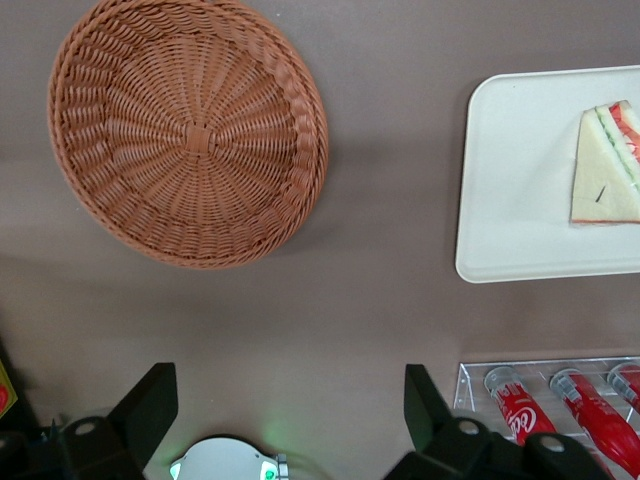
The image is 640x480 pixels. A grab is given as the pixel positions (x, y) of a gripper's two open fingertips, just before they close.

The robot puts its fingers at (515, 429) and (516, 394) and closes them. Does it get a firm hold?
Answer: Yes

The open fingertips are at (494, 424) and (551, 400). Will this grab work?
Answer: Yes

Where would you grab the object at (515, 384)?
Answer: [[492, 419], [552, 401]]

